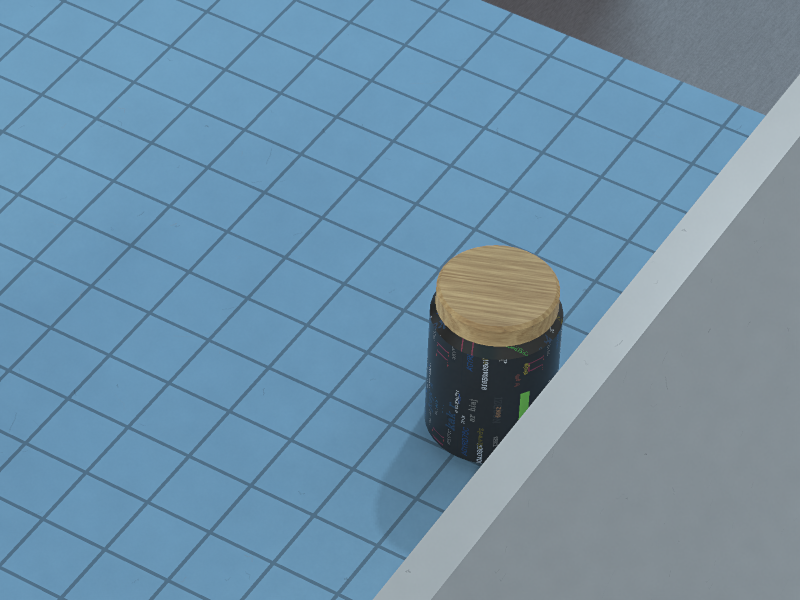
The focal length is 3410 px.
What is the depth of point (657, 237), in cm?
199.8
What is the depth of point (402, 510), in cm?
183.9
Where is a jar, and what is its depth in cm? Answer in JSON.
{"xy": [489, 346], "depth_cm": 180.0}
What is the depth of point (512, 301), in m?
1.803
